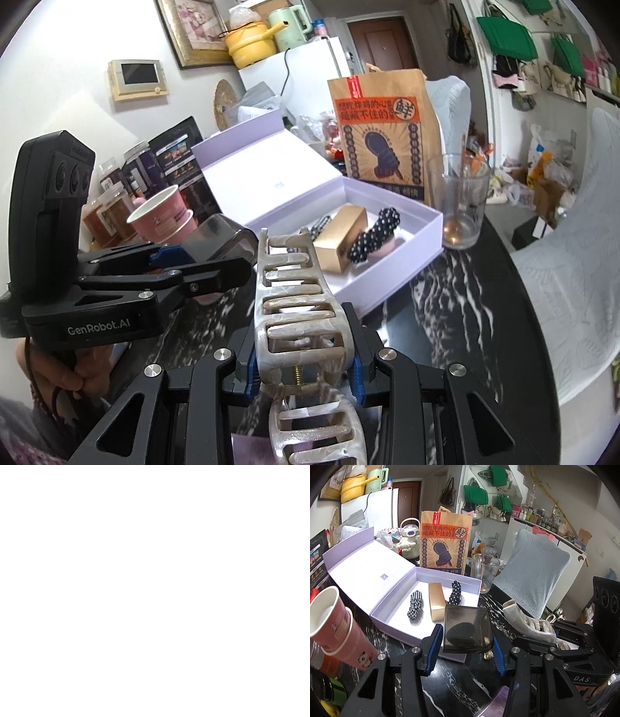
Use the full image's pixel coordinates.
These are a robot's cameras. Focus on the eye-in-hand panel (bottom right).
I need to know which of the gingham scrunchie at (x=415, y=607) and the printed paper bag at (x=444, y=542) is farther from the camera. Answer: The printed paper bag.
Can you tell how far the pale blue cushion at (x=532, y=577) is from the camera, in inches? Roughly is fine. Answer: About 29 in.
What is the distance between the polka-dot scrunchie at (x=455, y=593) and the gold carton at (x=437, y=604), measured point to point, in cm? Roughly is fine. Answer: About 6 cm.
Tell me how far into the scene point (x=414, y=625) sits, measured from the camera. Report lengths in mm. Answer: About 264 mm.
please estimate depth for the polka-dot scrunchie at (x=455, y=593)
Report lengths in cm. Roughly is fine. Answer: About 30 cm.
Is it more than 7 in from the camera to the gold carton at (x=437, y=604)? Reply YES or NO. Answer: YES.
